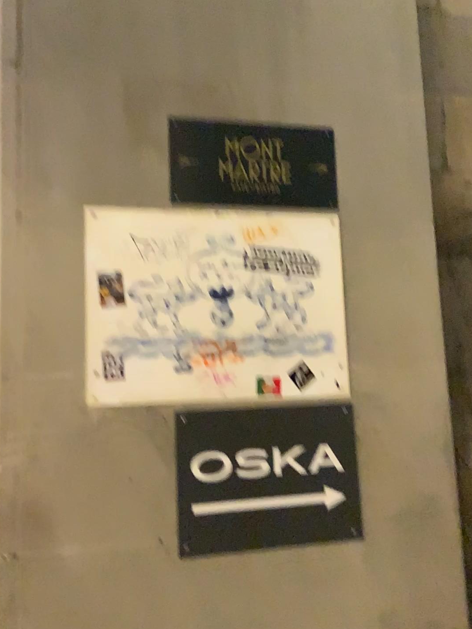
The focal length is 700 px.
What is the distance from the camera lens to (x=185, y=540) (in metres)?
2.00

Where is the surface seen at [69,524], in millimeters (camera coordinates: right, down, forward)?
(-447, 562, 1920)

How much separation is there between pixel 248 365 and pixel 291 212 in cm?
50

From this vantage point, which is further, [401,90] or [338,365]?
[401,90]

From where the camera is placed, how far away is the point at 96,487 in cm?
195

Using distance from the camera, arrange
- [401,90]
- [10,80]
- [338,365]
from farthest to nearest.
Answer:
[401,90], [338,365], [10,80]

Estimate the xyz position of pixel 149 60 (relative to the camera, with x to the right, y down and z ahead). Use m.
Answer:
(-0.27, -0.78, 2.12)

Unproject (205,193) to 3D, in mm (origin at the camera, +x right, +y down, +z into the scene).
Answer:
(-92, -370, 2118)

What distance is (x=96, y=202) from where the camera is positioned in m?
2.02

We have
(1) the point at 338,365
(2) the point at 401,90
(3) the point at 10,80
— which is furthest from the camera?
(2) the point at 401,90

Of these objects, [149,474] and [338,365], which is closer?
[149,474]

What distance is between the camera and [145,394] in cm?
201

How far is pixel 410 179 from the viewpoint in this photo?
2335 mm

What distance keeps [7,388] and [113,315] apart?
346 millimetres

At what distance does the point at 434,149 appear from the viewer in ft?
8.15

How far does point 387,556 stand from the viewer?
2.17 meters

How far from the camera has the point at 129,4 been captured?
212cm

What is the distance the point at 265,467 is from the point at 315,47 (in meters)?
1.36

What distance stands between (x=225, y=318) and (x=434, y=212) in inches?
34.4

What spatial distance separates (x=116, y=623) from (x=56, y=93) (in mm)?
1491

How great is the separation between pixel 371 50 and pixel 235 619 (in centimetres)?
184

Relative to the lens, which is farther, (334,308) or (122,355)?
(334,308)

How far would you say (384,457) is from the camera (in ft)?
7.24
